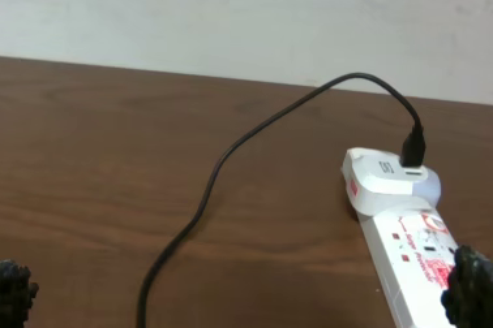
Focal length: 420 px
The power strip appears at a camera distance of 0.298m.
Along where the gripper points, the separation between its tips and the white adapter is 0.221m.
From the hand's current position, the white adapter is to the right.
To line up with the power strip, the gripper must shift right.
